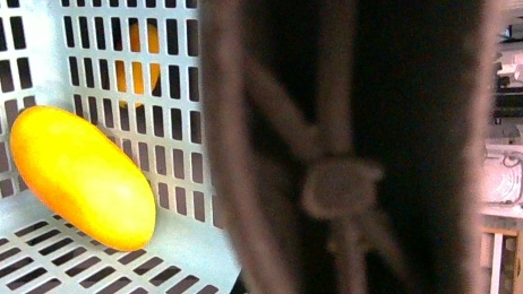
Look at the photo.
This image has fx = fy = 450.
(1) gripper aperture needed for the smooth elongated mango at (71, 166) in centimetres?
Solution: Measured across, the smooth elongated mango at (71, 166) comes to 5.9 cm.
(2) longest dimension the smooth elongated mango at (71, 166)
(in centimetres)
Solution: Tip to tip, the smooth elongated mango at (71, 166) measures about 11.9 cm.
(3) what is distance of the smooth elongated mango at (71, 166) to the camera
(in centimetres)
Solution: The depth of the smooth elongated mango at (71, 166) is 29.3 cm.
